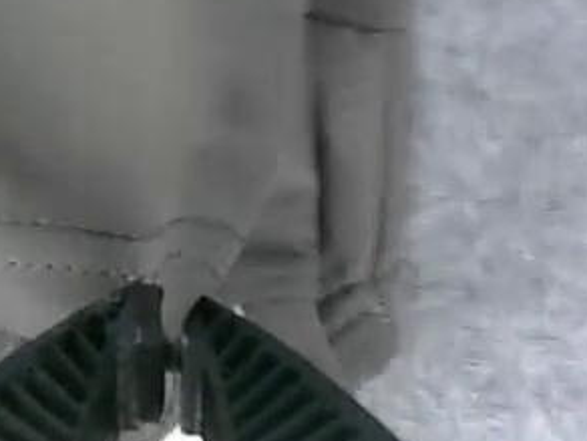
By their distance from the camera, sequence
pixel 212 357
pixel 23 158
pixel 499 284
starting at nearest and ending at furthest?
pixel 212 357 < pixel 23 158 < pixel 499 284

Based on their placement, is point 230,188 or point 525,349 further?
point 525,349

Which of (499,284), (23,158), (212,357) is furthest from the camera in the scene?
(499,284)

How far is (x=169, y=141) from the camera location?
0.485ft

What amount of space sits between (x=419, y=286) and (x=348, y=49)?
60 millimetres

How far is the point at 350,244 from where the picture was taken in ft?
0.544

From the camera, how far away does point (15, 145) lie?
14.9cm

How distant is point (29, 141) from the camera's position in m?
0.149

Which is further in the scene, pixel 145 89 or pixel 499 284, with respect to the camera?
pixel 499 284

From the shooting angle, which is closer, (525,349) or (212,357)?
(212,357)

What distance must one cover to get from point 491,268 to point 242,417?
0.096 meters

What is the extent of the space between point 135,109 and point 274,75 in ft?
0.076

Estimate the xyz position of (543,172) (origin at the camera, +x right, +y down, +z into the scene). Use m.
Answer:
(0.047, -0.009, 0.179)

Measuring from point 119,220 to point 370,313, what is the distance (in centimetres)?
5.2

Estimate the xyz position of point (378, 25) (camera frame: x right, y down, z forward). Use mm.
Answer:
(14, -32, 152)

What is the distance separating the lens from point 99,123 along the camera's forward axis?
0.147 m

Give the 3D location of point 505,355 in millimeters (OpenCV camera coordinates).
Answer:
(44, 28, 202)

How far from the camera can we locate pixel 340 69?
0.153 metres

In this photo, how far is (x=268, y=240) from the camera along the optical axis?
160 mm

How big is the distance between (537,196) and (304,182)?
0.167ft

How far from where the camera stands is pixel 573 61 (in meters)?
0.167

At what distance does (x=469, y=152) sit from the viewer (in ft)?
0.577

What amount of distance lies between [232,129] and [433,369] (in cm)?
8.3
